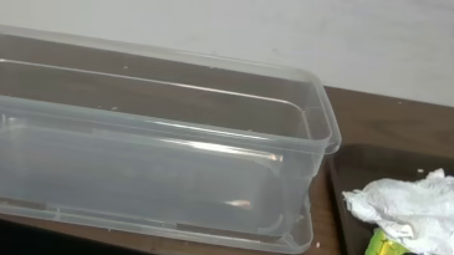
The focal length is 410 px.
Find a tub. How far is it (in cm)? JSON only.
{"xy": [111, 133], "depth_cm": 28.5}
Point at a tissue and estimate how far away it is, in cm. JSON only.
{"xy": [434, 219], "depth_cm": 35.6}
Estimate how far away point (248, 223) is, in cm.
33.0
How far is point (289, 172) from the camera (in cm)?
29.5
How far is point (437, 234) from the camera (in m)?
0.344
